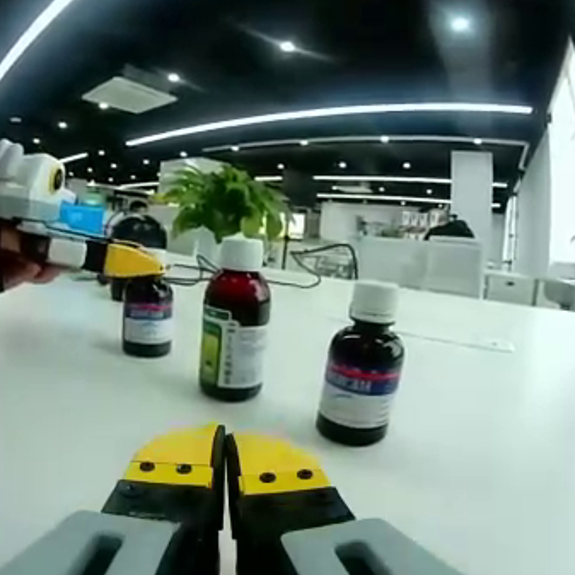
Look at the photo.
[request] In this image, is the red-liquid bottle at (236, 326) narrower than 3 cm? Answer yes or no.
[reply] no
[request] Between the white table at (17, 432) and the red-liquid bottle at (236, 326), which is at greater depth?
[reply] the red-liquid bottle
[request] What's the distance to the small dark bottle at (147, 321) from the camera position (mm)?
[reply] about 310 mm
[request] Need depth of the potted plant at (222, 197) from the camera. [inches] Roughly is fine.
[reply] about 38 in
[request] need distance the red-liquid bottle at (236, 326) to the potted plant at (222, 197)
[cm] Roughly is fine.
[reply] about 76 cm
